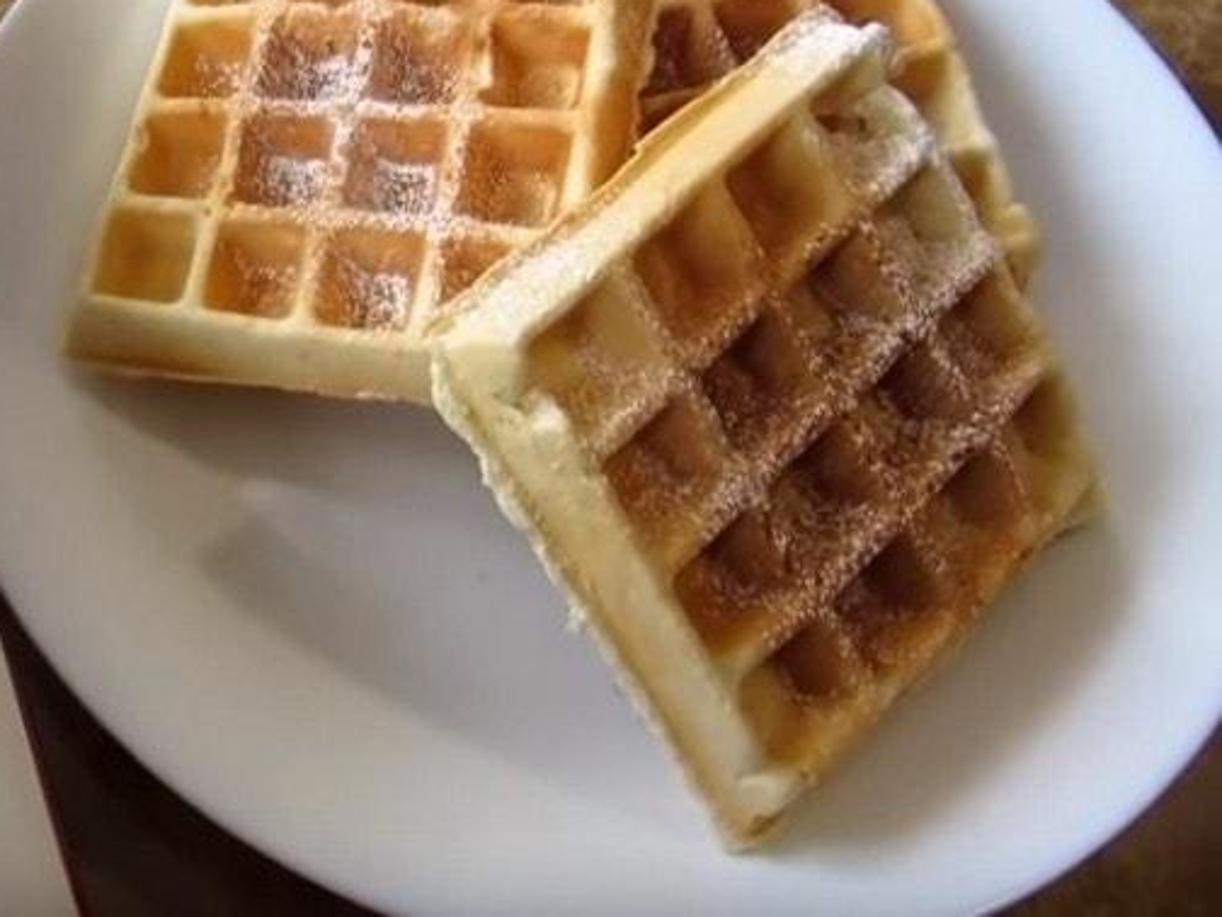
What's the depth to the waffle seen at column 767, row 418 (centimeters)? 51.5
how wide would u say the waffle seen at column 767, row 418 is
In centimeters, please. 10.3
